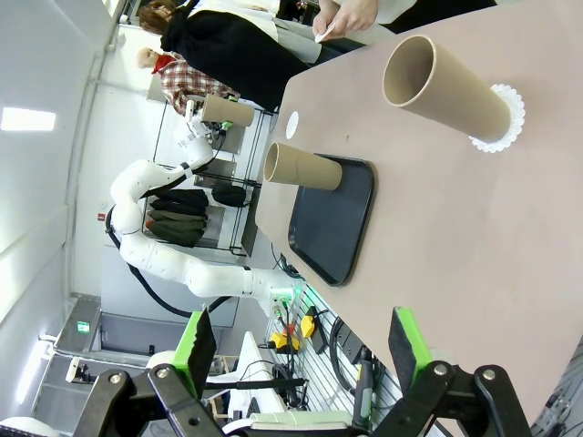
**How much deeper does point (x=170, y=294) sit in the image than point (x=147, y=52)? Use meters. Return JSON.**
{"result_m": 2.20}

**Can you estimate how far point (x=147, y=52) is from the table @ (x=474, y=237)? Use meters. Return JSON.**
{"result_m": 2.49}

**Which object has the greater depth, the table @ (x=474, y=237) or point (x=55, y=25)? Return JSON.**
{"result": "point (x=55, y=25)"}

